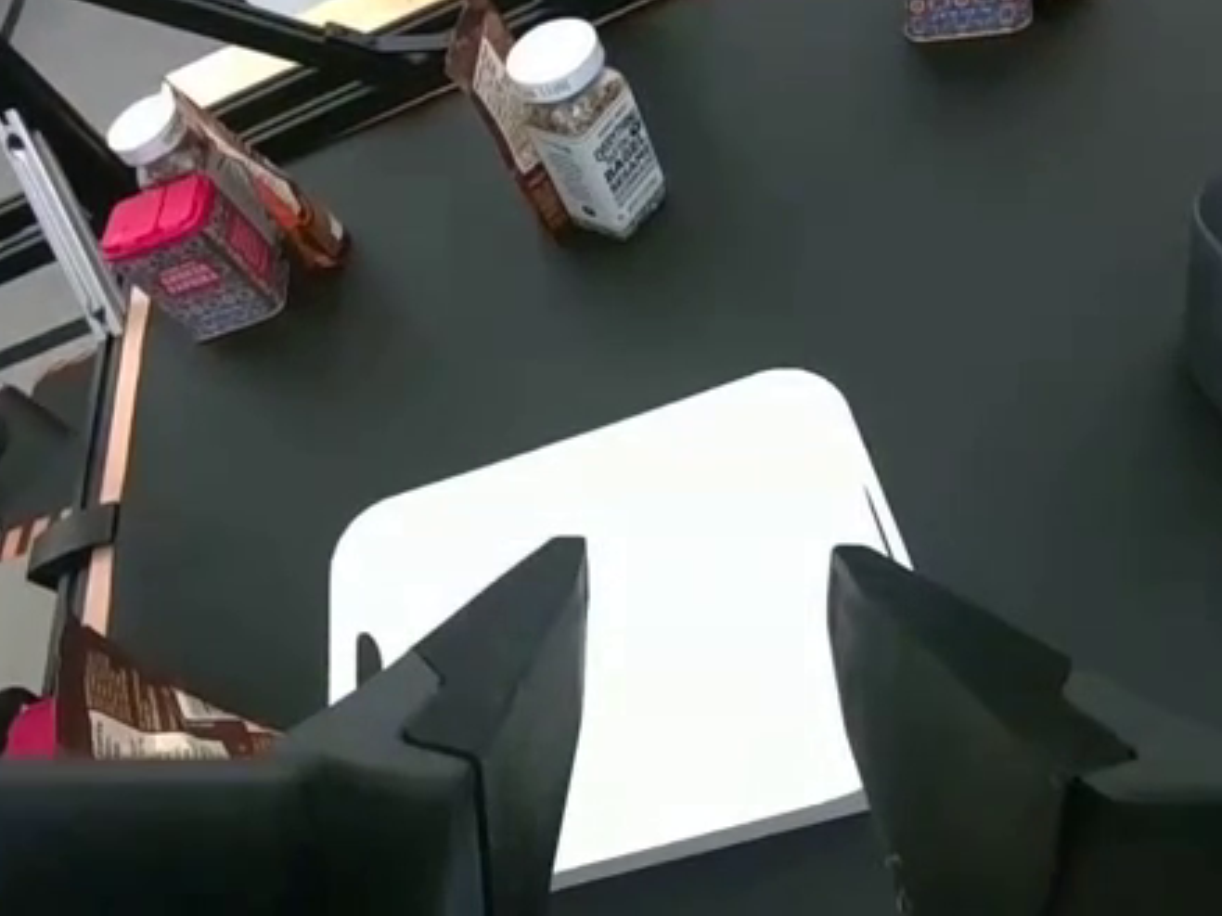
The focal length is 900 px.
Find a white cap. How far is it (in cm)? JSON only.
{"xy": [555, 57], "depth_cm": 41.6}
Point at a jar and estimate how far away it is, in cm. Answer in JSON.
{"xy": [585, 123], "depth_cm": 42.6}
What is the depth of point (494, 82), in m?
0.438
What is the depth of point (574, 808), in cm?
27.6
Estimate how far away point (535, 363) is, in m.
0.464
